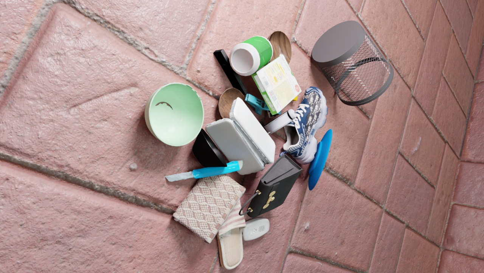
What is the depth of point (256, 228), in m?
1.088
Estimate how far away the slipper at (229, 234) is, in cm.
101.4
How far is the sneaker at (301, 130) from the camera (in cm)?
117.6
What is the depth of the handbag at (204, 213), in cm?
93.8
